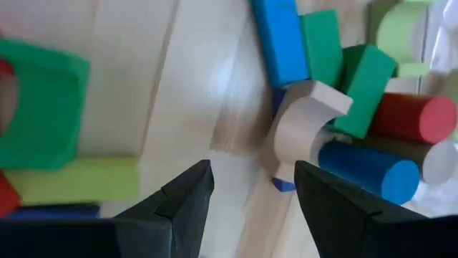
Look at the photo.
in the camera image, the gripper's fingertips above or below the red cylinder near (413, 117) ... below
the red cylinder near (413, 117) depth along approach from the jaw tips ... 0.04 m
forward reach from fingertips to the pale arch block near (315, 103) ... 0.04 m
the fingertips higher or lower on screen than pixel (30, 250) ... higher
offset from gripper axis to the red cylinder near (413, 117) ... 0.10 m right and 0.01 m up
